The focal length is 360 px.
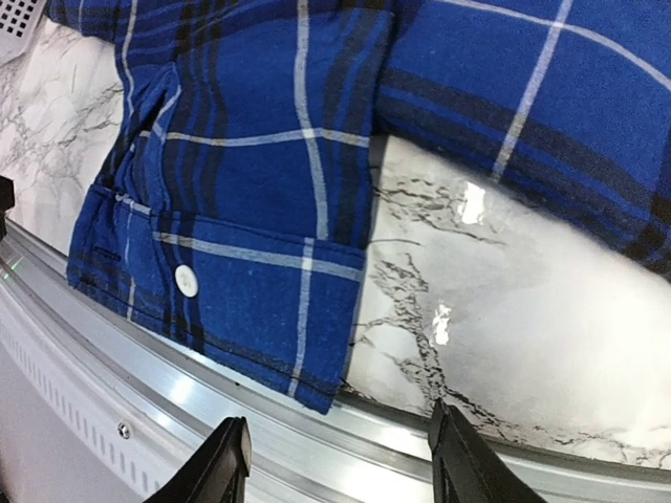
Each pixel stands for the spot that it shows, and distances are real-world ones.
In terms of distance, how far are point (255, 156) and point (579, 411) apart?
13.6 cm

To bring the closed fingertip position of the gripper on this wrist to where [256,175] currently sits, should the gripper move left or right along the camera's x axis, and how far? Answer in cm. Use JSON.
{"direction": "left", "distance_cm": 2.4}

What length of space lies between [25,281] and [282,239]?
0.850ft

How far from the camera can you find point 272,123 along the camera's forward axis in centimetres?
11.2

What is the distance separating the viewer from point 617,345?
8.4cm

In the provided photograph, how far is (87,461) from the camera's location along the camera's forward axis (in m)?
0.194

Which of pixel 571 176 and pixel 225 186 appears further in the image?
pixel 225 186

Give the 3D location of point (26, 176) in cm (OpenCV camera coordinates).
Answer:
(-25.2, -6.1, 22.6)

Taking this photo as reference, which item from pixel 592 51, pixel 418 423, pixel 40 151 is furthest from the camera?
pixel 40 151

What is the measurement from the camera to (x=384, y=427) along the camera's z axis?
0.374 ft

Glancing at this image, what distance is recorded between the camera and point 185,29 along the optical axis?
0.424 feet

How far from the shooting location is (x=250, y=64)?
115 millimetres

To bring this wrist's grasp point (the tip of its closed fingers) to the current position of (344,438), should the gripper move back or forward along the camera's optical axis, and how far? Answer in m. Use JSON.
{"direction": "forward", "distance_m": 0.026}

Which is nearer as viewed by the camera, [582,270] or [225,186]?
[582,270]

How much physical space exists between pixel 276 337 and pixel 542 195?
93mm

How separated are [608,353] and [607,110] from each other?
2.82 inches

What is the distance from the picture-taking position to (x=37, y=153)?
21.8 cm

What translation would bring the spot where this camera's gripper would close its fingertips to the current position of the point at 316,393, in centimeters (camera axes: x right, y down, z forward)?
(-0.5, -0.5, 1.9)

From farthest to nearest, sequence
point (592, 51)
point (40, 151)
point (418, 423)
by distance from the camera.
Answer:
point (40, 151), point (418, 423), point (592, 51)

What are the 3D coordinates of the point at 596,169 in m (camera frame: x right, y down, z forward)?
(0.069, -0.021, 0.074)

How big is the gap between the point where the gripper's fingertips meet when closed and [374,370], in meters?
0.028

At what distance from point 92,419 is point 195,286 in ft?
0.507

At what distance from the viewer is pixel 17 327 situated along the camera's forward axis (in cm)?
23.7

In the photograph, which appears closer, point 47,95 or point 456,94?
point 456,94

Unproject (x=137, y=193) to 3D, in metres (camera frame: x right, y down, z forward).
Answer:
(-0.083, -0.024, 0.143)

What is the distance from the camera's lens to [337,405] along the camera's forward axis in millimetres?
121

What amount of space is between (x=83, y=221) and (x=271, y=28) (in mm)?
128
